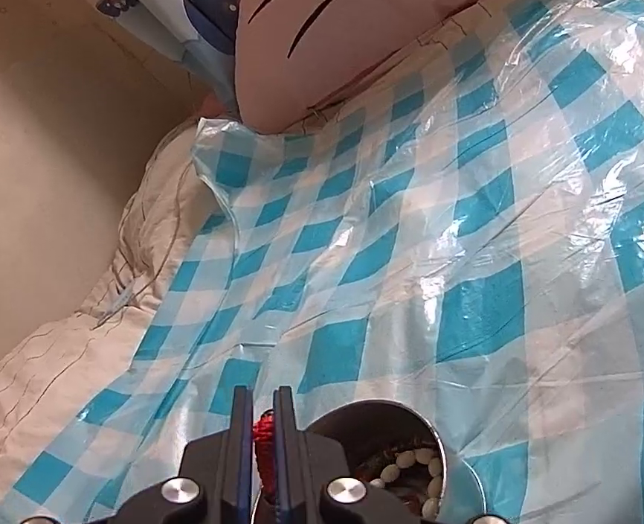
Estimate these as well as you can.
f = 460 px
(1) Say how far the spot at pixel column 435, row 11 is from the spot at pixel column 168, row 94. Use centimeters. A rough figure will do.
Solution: The distance is about 84 centimeters.
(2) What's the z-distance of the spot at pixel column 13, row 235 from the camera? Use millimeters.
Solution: 767 millimeters from the camera.
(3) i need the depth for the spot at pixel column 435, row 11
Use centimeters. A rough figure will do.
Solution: Roughly 67 centimeters from the viewpoint.
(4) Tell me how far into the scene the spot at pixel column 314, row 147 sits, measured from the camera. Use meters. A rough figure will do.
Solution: 0.76 meters or so.
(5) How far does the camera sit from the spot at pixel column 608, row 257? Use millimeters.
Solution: The spot at pixel column 608, row 257 sits about 200 millimeters away.
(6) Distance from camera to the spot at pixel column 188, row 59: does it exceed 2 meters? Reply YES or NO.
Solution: NO
